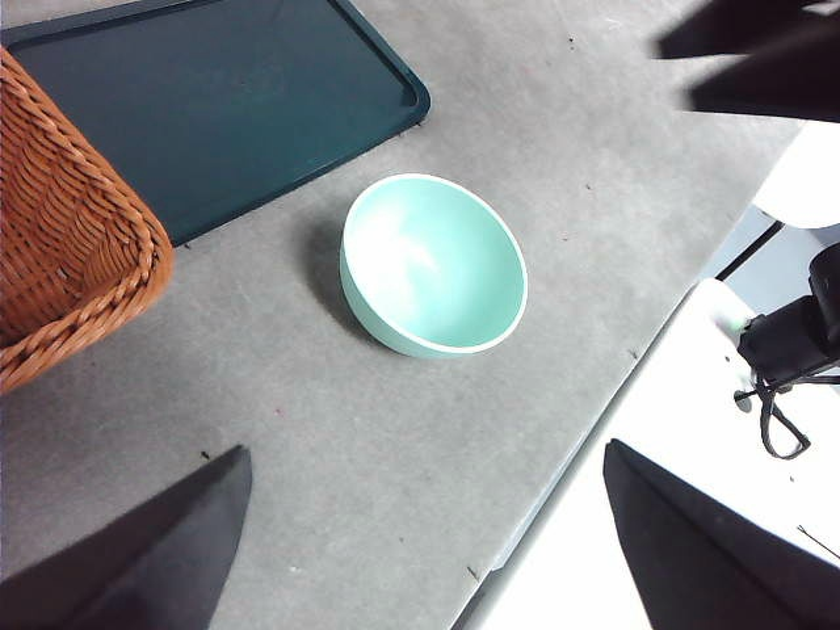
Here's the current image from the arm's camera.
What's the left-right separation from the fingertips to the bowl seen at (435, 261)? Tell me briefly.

It's 0.1 inches right.

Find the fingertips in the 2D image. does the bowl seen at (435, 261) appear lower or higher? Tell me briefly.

The bowl seen at (435, 261) is higher in the 2D image.

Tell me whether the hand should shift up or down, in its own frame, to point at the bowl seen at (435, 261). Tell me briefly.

You'd move down.

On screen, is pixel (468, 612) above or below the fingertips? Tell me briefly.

Pixel (468, 612) appears below the fingertips in the picture.

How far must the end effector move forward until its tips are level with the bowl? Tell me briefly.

12.0 inches or so.

